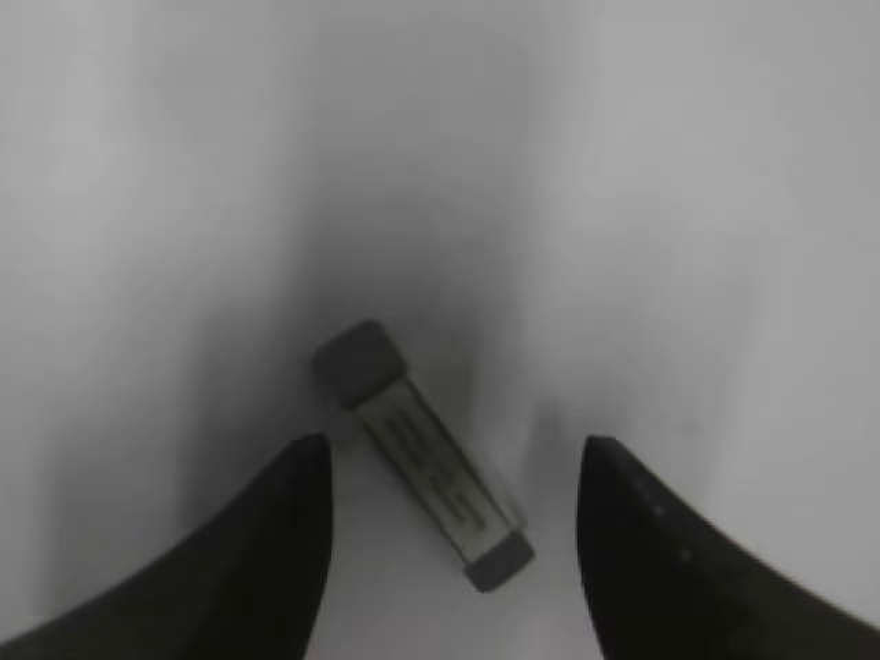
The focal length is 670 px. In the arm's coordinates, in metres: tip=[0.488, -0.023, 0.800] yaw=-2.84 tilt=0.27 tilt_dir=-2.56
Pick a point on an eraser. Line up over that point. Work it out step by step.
Eraser: at (420, 468)
Spot straight below the gripper: (423, 423)
Offset right in the picture ≈ -0.001 m
Offset up in the picture ≈ -0.009 m
Picture right, in the arm's axes = (cos(yaw), sin(yaw)) = (cos(-2.84), sin(-2.84)) = (-0.955, -0.297)
Picture up, in the arm's axes = (-sin(yaw), cos(yaw)) = (0.297, -0.955)
Move = offset right × picture right + offset up × picture up = -0.001 × (-0.955, -0.297) + (-0.009) × (0.297, -0.955) = (-0.002, 0.009) m
Target = tip + move = (0.488, -0.023) + (-0.002, 0.009) = (0.486, -0.014) m
Length of the move = √((-0.002)² + 0.009²) = 0.009 m
Already lined up (within 0.02 m)? 0.009 < 0.02, so yes
